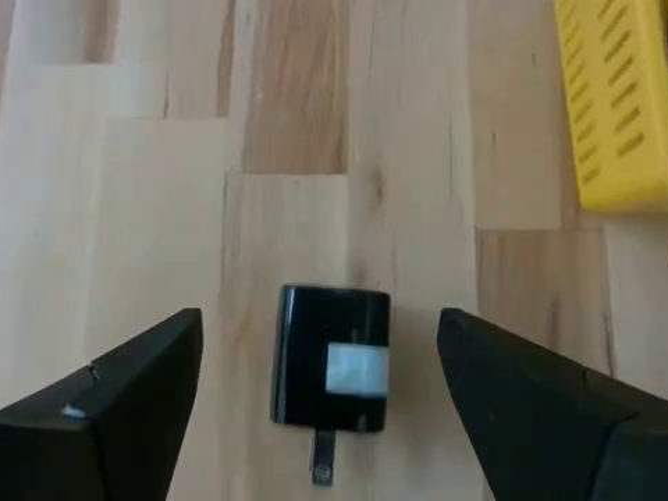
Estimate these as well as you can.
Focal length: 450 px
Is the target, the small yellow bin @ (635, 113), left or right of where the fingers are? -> right
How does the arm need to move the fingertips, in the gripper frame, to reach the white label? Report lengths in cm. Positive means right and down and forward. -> [0.2, 1.7, 1.5]
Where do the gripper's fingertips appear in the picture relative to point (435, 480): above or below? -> above
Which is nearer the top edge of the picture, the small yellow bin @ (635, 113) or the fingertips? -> the small yellow bin @ (635, 113)
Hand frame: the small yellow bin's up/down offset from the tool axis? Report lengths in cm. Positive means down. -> -5.0
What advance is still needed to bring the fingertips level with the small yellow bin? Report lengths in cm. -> 2.3
